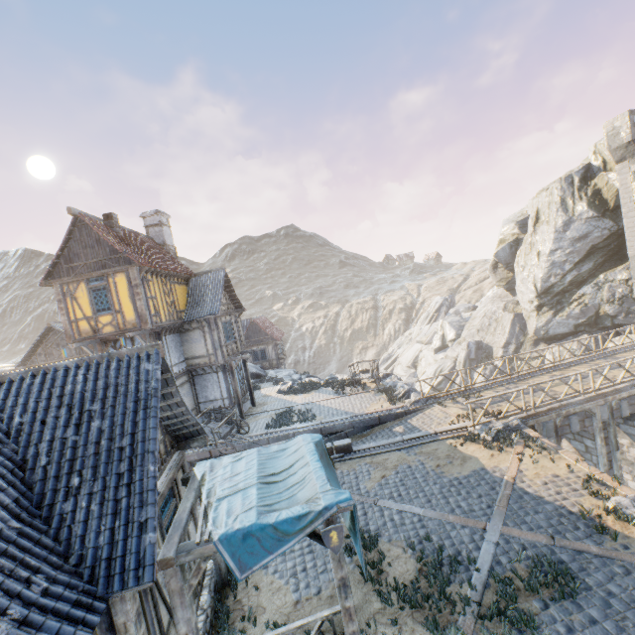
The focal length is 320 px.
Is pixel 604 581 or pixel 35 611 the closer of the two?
pixel 35 611

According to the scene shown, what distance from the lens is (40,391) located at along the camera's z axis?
230 inches

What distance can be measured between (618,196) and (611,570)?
28071 millimetres

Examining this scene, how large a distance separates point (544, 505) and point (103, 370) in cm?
1141

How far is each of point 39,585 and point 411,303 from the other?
70601 millimetres

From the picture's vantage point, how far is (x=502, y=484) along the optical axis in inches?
384

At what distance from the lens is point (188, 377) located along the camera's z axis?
776 inches

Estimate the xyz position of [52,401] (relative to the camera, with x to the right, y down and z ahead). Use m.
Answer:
(-4.82, 1.52, 5.77)

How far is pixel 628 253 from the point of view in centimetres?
2247

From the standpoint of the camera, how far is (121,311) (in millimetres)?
15250

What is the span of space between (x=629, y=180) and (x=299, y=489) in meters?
29.3

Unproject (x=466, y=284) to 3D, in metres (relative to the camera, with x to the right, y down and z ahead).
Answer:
(31.54, -7.02, 67.06)

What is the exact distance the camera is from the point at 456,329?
42.3 meters

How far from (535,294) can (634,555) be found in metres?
27.5

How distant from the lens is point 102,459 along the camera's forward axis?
5176mm

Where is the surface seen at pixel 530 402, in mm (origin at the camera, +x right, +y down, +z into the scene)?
(9913, 3951, 14789)

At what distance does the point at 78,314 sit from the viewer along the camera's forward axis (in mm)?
15281

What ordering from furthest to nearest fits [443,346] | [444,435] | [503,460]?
[443,346] → [444,435] → [503,460]

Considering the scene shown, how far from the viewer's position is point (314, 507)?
5652 mm

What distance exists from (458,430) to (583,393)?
5.99 meters

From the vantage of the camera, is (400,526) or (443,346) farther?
(443,346)

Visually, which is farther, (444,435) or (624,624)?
(444,435)

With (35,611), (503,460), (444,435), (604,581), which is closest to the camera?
(35,611)
